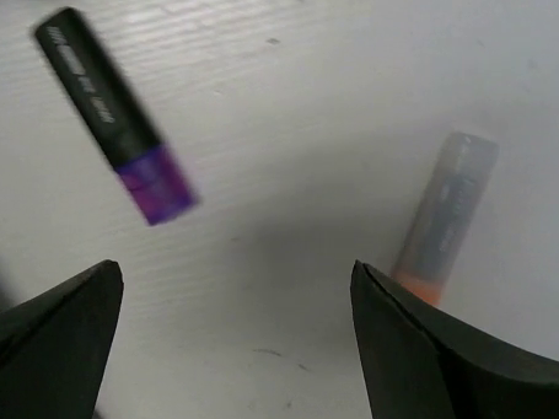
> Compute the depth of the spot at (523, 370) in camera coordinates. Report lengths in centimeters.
7.2
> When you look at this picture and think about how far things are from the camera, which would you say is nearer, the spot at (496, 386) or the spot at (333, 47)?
spot at (496, 386)
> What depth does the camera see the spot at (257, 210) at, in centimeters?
24.5
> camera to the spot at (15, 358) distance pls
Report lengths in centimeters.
8.1
